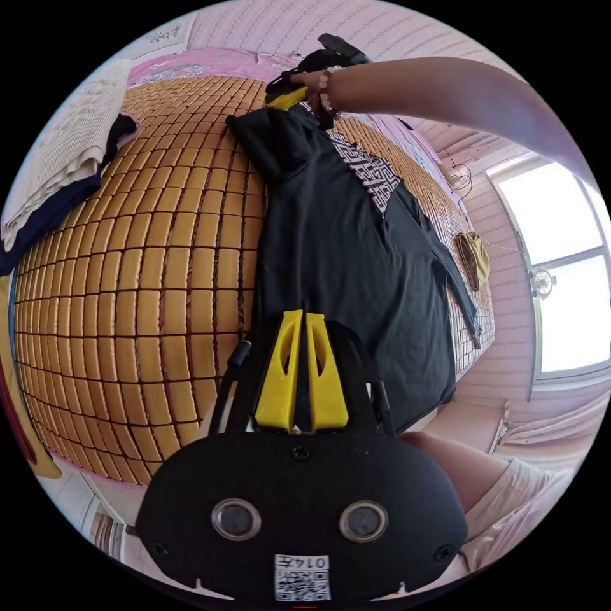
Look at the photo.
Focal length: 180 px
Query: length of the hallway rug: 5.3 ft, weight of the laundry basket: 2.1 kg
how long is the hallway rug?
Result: 5.3 ft
Query: Work out how far the black long sleeve at (344, 254) is from the camera's viewpoint. (Unit: centimetres)
Result: 25.9
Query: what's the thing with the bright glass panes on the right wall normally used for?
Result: letting in light and air
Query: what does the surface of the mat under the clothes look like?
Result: it's made of lots of small tan rectangular tiles laid out in a grid.
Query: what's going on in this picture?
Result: a fisheye view from a gripper with yellow jaws shows a black garment spread on a tan tiled mat over a bed, with someone's arm reaching in and a bright window on the right.
